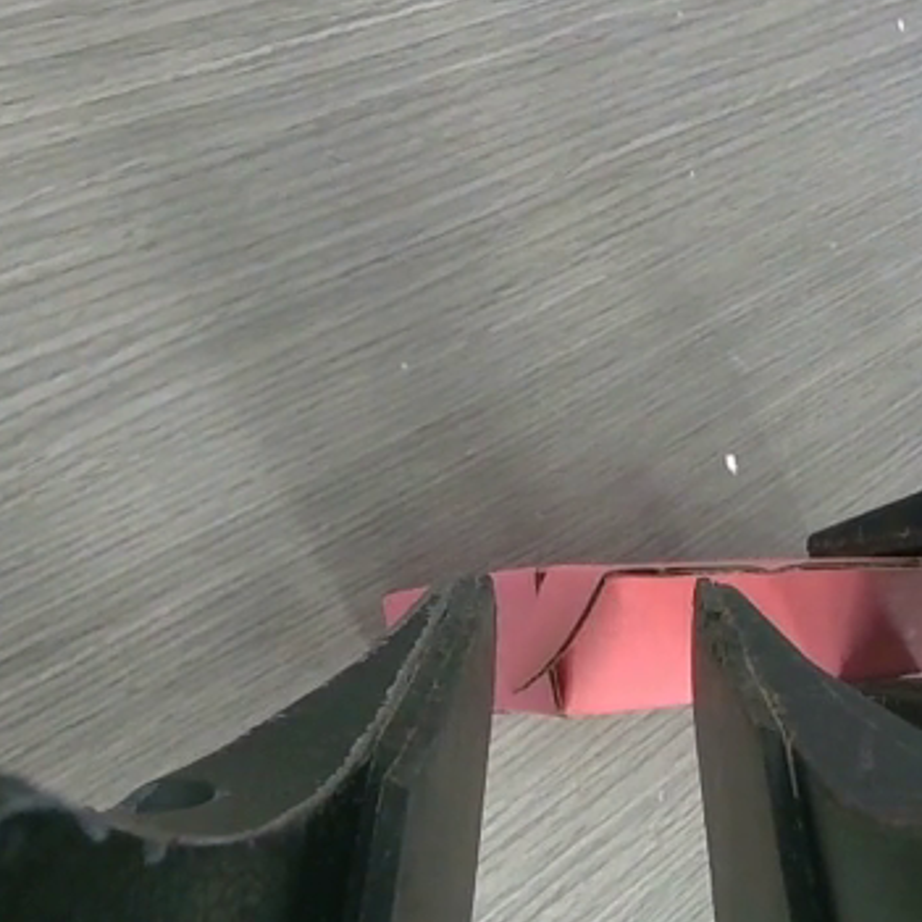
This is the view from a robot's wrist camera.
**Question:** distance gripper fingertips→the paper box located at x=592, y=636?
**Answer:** roughly 2.3 centimetres

